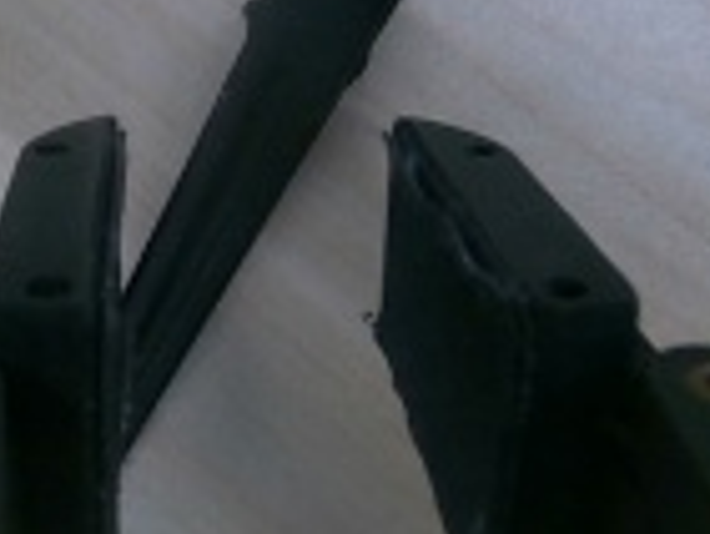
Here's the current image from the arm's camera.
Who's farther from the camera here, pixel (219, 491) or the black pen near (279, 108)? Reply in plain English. Comparing how far pixel (219, 491) and the black pen near (279, 108) are from the camera, the farther is pixel (219, 491).
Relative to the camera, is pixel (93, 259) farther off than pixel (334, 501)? No.
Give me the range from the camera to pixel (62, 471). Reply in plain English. The distance between the camera and pixel (62, 471) comes out to 0.071 meters.
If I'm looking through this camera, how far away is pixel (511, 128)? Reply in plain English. Pixel (511, 128) is at a depth of 0.125 meters.
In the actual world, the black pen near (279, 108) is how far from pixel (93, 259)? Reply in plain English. The direct distance between the black pen near (279, 108) and pixel (93, 259) works out to 0.031 meters.
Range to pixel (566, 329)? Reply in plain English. Looking through the camera, pixel (566, 329) is about 0.074 meters away.
